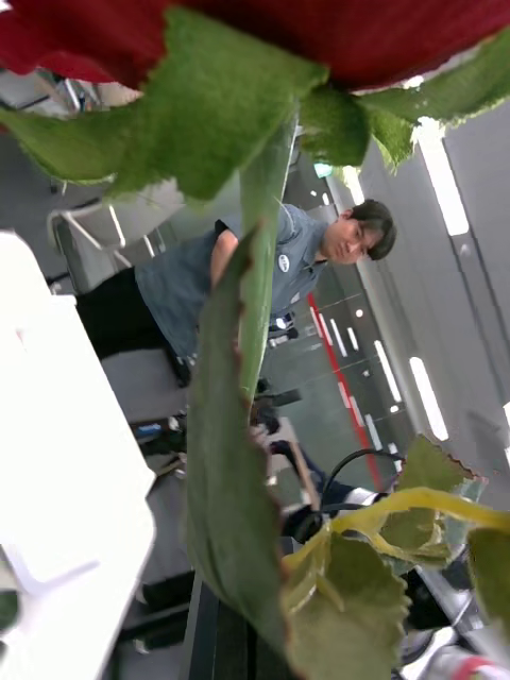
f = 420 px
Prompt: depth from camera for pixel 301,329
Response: I'd say 214.1 inches.

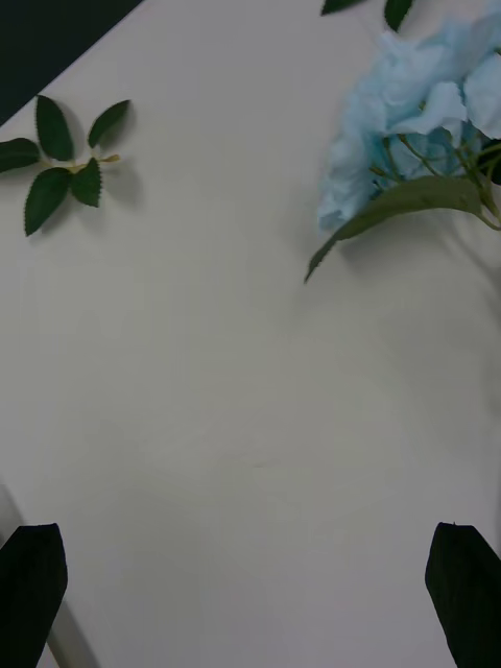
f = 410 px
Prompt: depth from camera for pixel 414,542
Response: I'd say 11.3 inches.

